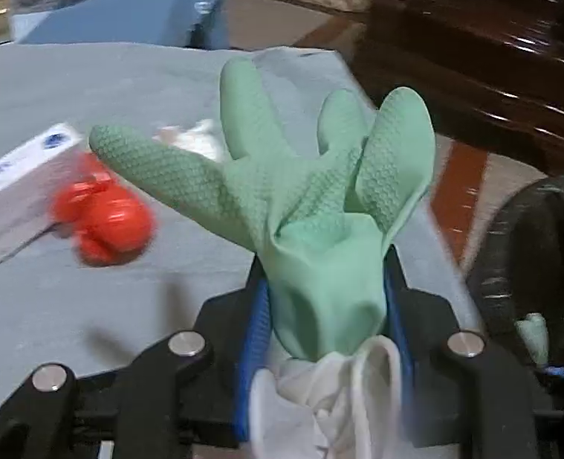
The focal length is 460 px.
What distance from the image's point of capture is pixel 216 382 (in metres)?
0.079

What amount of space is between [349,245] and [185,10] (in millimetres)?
836

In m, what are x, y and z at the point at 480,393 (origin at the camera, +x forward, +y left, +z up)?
(0.067, -0.031, -0.028)

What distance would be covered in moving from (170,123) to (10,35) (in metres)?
0.350

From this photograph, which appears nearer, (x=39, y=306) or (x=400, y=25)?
(x=39, y=306)

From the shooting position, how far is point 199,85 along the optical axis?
47.3cm

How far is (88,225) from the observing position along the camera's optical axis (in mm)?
292

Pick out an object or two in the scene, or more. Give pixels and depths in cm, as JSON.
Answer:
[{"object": "green glove", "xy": [316, 212], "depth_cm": 12.5}]

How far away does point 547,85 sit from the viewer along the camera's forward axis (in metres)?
1.089

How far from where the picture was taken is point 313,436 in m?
0.085

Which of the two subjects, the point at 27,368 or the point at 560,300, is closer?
the point at 27,368

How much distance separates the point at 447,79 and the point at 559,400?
4.307 feet

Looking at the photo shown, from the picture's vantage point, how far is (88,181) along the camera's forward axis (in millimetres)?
306

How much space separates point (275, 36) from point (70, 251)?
167.6 cm

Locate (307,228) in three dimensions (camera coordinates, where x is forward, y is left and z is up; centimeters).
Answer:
(11.8, -0.6, 0.0)

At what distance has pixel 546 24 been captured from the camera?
130.2 cm

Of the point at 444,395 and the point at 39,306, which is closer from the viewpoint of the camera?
the point at 444,395

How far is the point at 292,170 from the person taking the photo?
0.128m
